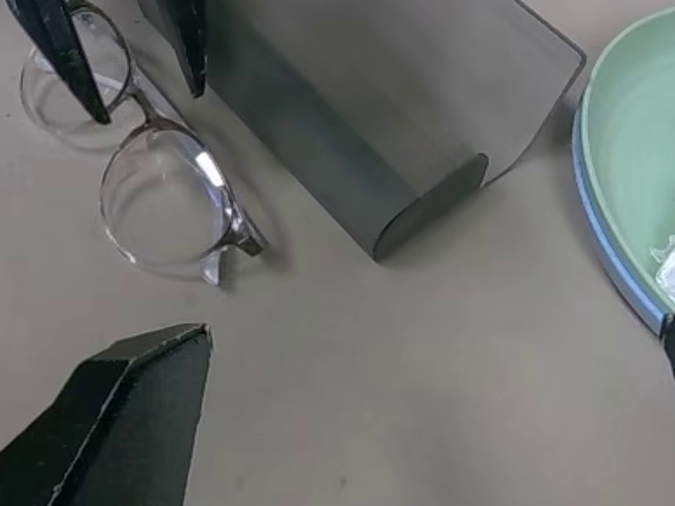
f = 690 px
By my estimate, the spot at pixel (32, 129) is 246 mm from the camera.
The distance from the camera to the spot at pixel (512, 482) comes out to 203 mm.
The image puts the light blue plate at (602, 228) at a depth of 232 mm.
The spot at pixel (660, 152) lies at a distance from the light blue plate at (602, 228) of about 62 mm.
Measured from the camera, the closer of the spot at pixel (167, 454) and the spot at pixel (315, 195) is the spot at pixel (167, 454).
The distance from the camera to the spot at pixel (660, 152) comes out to 269 mm.
